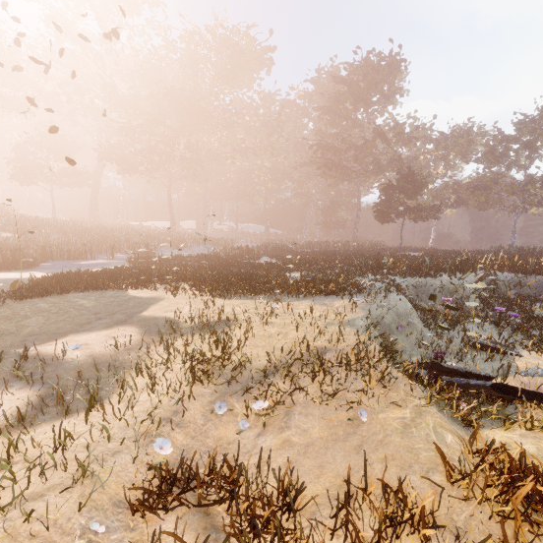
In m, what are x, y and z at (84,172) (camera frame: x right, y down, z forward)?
(-27.74, -14.66, 49.02)

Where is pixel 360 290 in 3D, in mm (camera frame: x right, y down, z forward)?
(3255, 704, 11226)

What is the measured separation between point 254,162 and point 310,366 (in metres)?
61.8

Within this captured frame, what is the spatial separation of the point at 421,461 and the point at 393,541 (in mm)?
1250

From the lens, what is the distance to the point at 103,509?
3.39m

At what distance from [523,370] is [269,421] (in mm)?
6313

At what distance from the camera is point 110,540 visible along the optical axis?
3.16 meters

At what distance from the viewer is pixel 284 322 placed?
7729 mm

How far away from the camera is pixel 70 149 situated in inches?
1888

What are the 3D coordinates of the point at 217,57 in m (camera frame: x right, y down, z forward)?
(-8.52, -34.72, 52.78)

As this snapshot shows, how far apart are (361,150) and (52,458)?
4659 centimetres

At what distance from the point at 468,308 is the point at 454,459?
1092cm

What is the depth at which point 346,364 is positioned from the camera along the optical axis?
560 centimetres

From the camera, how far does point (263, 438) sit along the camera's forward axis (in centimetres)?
465

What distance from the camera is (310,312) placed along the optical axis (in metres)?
8.39

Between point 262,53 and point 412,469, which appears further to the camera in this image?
point 262,53

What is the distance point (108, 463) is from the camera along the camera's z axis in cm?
387

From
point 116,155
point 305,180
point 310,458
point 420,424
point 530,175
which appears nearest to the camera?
point 310,458

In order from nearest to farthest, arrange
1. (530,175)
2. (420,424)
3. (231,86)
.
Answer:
(420,424) → (530,175) → (231,86)

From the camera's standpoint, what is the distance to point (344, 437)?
4529 mm

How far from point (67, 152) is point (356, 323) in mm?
55917

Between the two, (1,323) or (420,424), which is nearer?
(420,424)
